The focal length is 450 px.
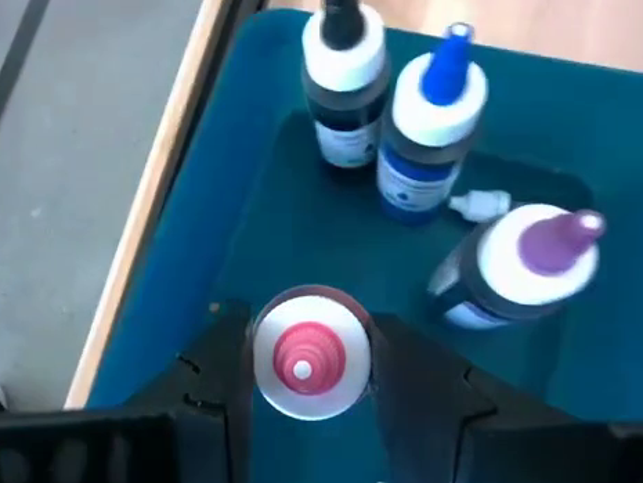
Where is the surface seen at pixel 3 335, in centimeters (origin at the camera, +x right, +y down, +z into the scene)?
(-85.6, 25.3, 111.8)

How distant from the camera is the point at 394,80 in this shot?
0.20m

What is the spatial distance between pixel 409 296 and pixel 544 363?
2.63 inches

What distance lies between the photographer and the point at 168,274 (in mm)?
192

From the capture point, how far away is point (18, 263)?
3.811 feet

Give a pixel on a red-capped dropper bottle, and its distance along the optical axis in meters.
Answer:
(309,350), 0.091 meters

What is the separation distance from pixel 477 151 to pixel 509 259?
0.12 metres

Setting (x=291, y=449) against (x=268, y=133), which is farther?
(x=268, y=133)

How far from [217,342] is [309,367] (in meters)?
0.02

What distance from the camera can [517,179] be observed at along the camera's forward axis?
0.781ft

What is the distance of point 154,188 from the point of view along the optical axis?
0.25 meters

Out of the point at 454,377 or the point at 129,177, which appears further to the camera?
the point at 129,177

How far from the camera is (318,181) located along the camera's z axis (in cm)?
24.7

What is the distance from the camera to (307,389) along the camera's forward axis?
0.296 ft

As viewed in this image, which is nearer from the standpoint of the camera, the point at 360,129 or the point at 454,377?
the point at 454,377

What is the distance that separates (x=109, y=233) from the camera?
3.792 ft

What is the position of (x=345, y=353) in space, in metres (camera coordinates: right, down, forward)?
(0.005, 0.023, 0.094)

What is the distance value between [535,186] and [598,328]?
0.08 meters
